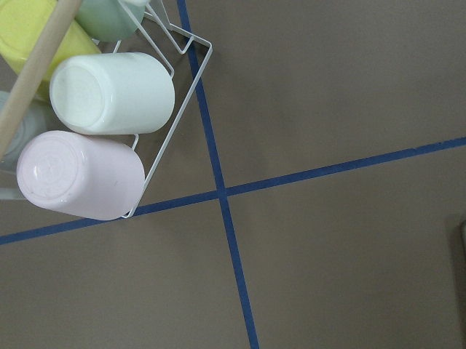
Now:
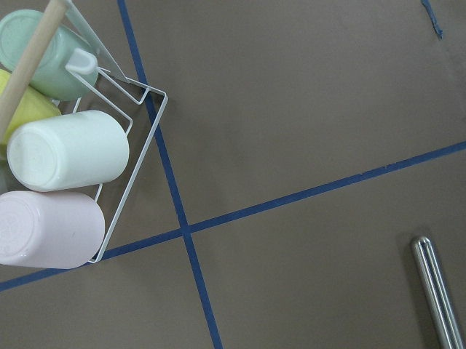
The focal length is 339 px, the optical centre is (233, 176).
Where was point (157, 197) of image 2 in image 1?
[194, 155]
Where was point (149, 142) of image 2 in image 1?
[190, 95]
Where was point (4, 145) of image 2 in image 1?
[46, 82]
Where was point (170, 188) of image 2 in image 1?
[209, 147]
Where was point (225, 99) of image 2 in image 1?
[274, 55]
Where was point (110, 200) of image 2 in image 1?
[145, 154]
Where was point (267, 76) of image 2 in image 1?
[322, 33]
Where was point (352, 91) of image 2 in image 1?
[414, 57]
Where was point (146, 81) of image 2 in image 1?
[190, 30]
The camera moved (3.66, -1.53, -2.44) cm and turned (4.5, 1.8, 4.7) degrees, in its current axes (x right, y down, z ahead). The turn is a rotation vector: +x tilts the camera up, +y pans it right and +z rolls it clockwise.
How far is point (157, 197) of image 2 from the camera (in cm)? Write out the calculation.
In image 1: (194, 155)
Lens distortion: small
Without the rotation = (194, 155) rotated by (-4.5, -1.8, -4.7) degrees = (183, 185)
Parallax in x = 183 - 157 = 26 px
Pixels from centre = 183 - 233 = -50 px
Depth = (focal length * move right - pixels from centre * move ahead) / parallax = (339 * 3.66 - (-50) * (-2.44)) / 26 = (1240.74 - 122) / 26 = 1118.74 / 26 = 43.0 cm
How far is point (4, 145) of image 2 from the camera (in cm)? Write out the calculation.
In image 1: (46, 82)
Lens distortion: small
Without the rotation = (46, 82) rotated by (-4.5, -1.8, -4.7) degrees = (29, 125)
Parallax in x = 29 - 4 = 25 px
Pixels from centre = 29 - 233 = -204 px
Depth = (focal length * move right - pixels from centre * move ahead) / parallax = (339 * 3.66 - (-204) * (-2.44)) / 25 = (1240.74 - 497.76) / 25 = 742.98 / 25 = 29.7 cm
